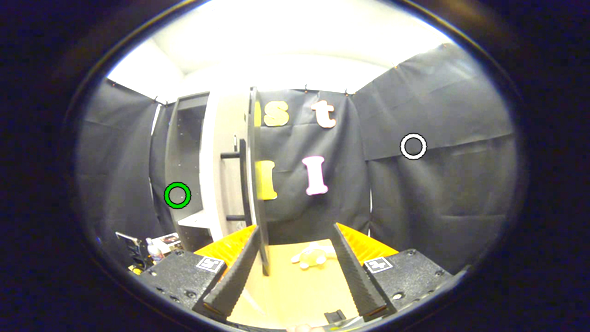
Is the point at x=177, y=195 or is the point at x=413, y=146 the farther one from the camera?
The point at x=413, y=146 is the more distant one.
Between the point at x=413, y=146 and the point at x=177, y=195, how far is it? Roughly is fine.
approx 116 cm
